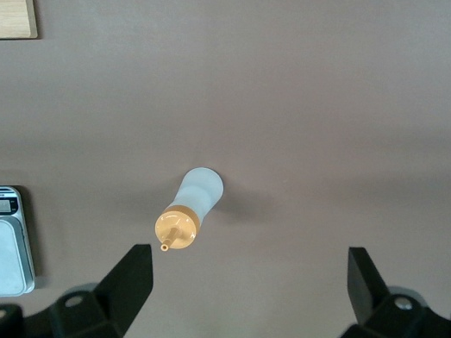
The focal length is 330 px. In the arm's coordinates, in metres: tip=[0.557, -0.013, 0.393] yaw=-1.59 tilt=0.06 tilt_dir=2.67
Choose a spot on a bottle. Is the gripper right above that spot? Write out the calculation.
Bottle: pixel (200, 190)
Where the gripper would land: (272, 127)
Gap right in the image ≈ -0.105 m
Gap up in the image ≈ -0.082 m
Image right, in the arm's axes = (cos(yaw), sin(yaw)) = (cos(-1.59), sin(-1.59)) = (-0.019, -1.000)
Image up, in the arm's axes = (-sin(yaw), cos(yaw)) = (1.000, -0.019)
Move = gap right · image right + gap up · image up = -0.105 · (-0.019, -1.000) + (-0.082) · (1.000, -0.019) = (-0.080, 0.107) m
New position = tip + move = (0.557, -0.013) + (-0.080, 0.107) = (0.477, 0.094) m
Length of the move = √((-0.080)² + 0.107²) = 0.134 m
Lined up (within 0.02 m)? 0.134 ≥ 0.02, so no
